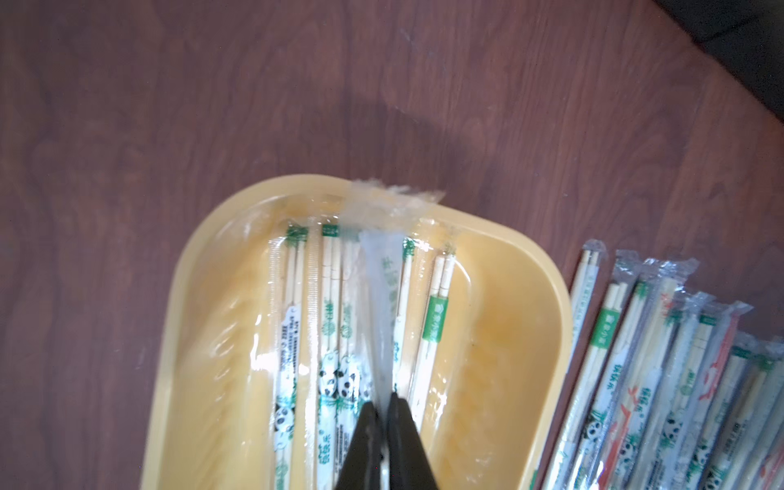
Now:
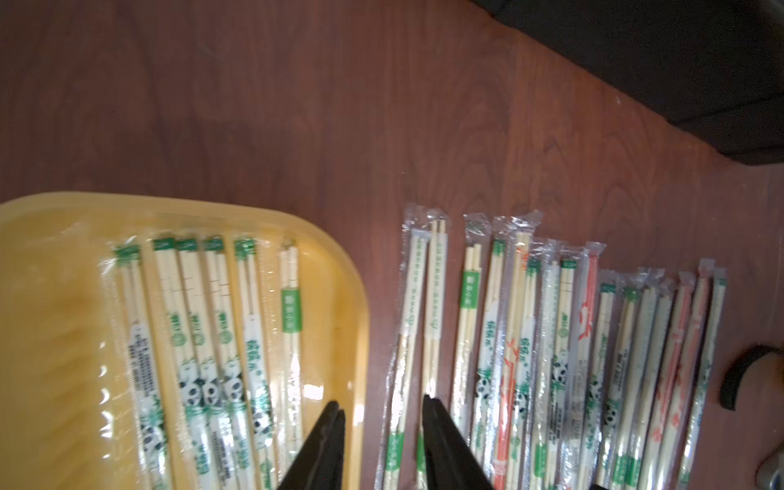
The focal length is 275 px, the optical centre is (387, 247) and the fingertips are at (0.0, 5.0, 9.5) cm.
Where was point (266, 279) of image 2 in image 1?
[416, 282]
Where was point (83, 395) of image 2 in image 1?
[235, 366]
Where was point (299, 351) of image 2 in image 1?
[434, 361]
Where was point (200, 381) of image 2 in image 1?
[339, 373]
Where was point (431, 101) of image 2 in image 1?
[609, 124]
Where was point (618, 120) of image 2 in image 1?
out of view
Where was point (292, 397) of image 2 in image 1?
[418, 406]
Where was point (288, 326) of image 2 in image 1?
[431, 334]
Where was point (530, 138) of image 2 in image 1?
[699, 179]
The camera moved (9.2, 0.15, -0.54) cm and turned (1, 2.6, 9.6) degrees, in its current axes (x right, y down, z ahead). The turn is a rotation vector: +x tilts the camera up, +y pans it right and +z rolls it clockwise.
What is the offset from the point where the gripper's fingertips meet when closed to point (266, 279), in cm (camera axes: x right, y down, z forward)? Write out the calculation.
Same point in image 1: (416, 282)
Lens distortion: small
With the camera's turn undone = (416, 282) rotated by (-1, -2.6, -9.6) degrees = (409, 282)
Parallax in x = 409 - 266 = 143 px
Pixels from centre = 409 - 387 = 22 px
Depth = (focal length * move right - pixels from centre * move ahead) / parallax = (275 * 9.2 - 22 * (-0.54)) / 143 = (2530 - (-11.88)) / 143 = 2541.88 / 143 = 17.8 cm
Right of the camera: about -7.8 cm
Down from the camera: about 1.9 cm
From the fingertips = (right, down, depth) - fingertips = (-7.8, 1.9, 17.8) - (0.0, 5.0, 9.5) = (-7.8, -3.1, 8.3) cm
Between the fingers? no
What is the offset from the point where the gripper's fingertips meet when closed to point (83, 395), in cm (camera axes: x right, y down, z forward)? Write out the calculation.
Same point in image 1: (235, 366)
Lens distortion: small
With the camera's turn undone = (235, 366) rotated by (-1, -2.6, -9.6) degrees = (240, 400)
Parallax in x = 240 - 83 = 157 px
Pixels from centre = 240 - 387 = -147 px
Depth = (focal length * move right - pixels from centre * move ahead) / parallax = (275 * 9.2 - (-147) * (-0.54)) / 157 = (2530 - 79.38) / 157 = 2450.62 / 157 = 15.6 cm
Right of the camera: about -17.4 cm
Down from the camera: about 7.9 cm
From the fingertips = (right, down, depth) - fingertips = (-17.4, 7.9, 15.6) - (0.0, 5.0, 9.5) = (-17.4, 2.9, 6.1) cm
Between the fingers? no
